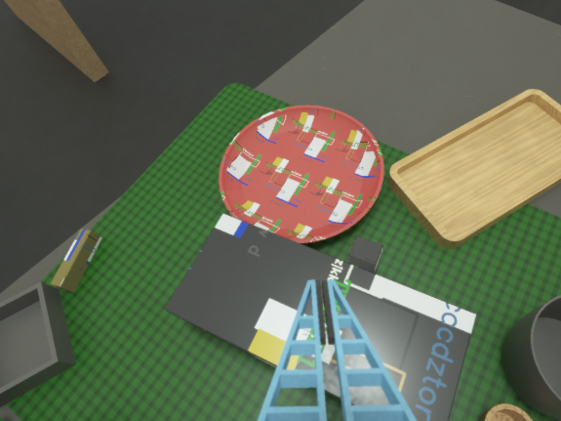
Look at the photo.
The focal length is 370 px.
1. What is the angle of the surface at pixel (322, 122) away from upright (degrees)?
52
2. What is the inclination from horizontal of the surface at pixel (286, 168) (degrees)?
0
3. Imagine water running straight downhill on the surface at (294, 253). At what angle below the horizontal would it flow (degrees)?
0
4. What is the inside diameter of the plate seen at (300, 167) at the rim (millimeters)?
148
